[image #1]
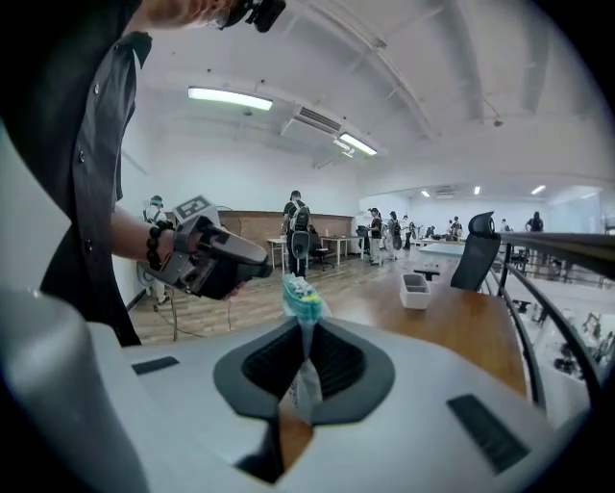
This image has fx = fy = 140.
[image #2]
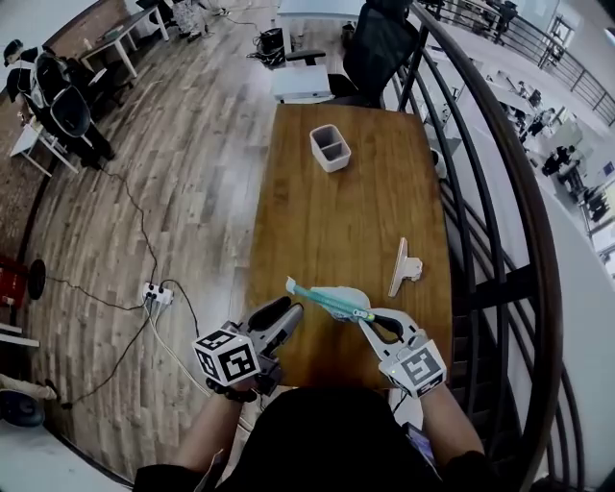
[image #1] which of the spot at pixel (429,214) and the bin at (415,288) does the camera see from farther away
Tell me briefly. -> The farther one is the spot at pixel (429,214).
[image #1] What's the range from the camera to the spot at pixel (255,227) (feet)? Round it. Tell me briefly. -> Roughly 11 ft from the viewpoint.
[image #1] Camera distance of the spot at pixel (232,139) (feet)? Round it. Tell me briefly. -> Roughly 9 ft from the viewpoint.
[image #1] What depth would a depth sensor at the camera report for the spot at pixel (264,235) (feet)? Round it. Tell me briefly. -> Roughly 11 ft.
